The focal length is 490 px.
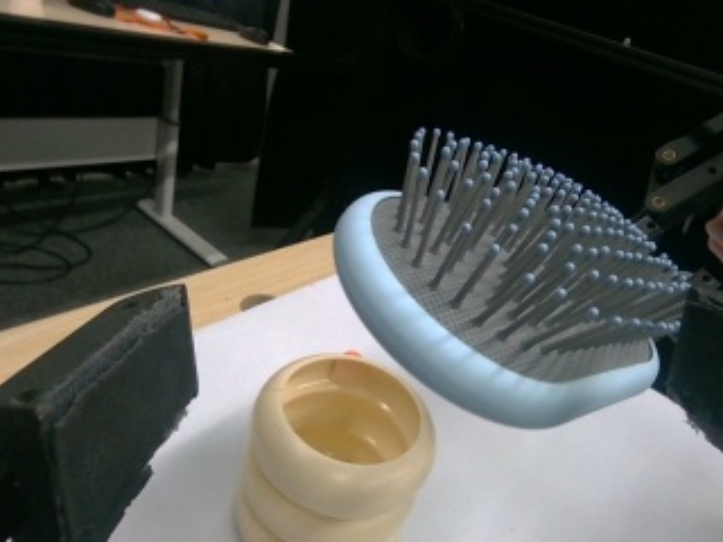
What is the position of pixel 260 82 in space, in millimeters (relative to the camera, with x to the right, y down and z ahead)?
(-467, -883, 2320)

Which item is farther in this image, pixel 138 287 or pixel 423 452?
pixel 138 287

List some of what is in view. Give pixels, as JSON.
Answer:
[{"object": "cream ringed cup", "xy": [333, 450]}]

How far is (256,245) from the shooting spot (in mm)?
1910

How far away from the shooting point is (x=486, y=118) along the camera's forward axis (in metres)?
1.341

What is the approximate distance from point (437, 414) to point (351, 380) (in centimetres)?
15.1

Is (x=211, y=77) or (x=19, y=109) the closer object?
(x=19, y=109)

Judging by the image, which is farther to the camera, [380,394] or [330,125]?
[330,125]

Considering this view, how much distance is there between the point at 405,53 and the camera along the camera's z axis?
4.748 feet

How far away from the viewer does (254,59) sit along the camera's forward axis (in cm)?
122.6

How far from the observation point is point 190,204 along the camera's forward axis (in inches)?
80.11

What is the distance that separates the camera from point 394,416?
294 millimetres

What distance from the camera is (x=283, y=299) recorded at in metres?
0.509

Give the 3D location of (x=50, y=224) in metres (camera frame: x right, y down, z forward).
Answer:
(-1.028, -0.154, 1.677)

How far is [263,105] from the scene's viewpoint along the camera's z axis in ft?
7.842

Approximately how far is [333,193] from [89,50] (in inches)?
31.44

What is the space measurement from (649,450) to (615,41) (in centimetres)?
100.6

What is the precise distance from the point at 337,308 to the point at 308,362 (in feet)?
0.764
